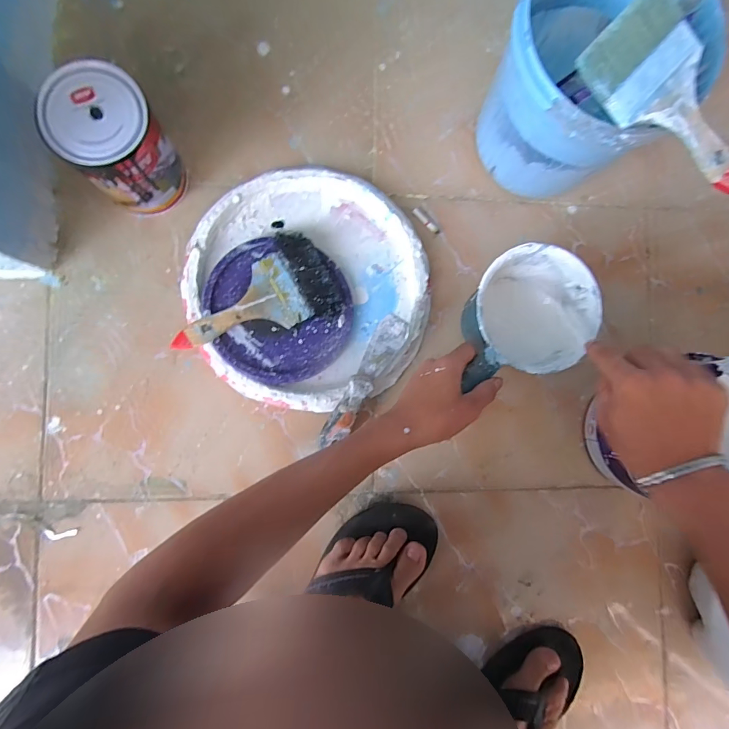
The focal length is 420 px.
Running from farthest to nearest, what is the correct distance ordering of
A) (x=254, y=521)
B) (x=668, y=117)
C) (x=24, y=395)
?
1. (x=24, y=395)
2. (x=668, y=117)
3. (x=254, y=521)

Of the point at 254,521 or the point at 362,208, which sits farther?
the point at 362,208

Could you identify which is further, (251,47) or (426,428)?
(251,47)

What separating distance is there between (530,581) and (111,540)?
0.547 meters

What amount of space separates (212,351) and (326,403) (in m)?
0.155

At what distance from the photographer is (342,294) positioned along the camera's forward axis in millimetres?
549

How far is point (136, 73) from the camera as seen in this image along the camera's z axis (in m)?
0.555

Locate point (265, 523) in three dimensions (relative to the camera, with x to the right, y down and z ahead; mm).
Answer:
(-80, 129, 343)

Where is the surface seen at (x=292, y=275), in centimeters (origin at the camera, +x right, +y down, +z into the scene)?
(-8.9, -11.1, 52.8)

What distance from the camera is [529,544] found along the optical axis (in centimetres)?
56.8

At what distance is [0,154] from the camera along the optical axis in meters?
0.476

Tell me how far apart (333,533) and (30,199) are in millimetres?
546

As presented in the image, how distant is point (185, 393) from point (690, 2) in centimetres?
71.4

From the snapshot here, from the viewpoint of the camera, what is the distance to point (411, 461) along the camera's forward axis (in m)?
0.560

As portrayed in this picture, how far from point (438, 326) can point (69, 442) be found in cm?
49.2

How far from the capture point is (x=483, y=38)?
0.599 metres

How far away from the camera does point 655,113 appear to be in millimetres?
379

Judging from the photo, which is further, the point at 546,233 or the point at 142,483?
the point at 546,233

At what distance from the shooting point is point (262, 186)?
21.49 inches

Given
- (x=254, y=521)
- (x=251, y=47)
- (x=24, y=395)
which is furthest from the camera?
(x=251, y=47)

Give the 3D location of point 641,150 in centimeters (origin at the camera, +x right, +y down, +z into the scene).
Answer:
(40.1, -30.8, 59.2)

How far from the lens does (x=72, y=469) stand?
0.531 metres

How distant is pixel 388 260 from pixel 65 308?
413 mm
